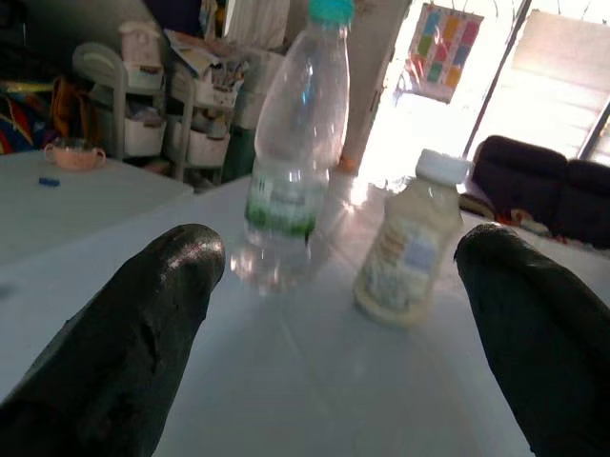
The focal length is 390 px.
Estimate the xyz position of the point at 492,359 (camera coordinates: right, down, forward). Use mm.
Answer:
(42, 30, 86)

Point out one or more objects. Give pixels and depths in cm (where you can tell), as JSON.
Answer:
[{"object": "water bottle", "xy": [291, 143]}, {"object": "small bottle", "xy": [406, 248], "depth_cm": 26.6}]

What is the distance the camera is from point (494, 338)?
0.083 meters

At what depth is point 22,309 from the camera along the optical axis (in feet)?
0.677

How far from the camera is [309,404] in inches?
7.79

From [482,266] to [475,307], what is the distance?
0.036 ft

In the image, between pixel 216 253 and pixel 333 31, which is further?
pixel 333 31

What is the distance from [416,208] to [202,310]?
202 mm

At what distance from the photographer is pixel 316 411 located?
0.639 feet

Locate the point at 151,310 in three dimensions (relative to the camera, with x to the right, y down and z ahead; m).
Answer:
(-0.026, 0.015, 0.066)

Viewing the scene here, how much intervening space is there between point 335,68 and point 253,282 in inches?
6.20

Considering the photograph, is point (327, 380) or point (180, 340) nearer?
point (180, 340)

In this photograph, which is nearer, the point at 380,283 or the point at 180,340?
the point at 180,340

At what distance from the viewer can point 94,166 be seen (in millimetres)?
1151

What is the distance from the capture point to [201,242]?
93 millimetres

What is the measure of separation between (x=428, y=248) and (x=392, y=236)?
2.8cm

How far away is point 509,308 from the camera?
0.077 metres

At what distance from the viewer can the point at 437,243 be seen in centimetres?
25.5
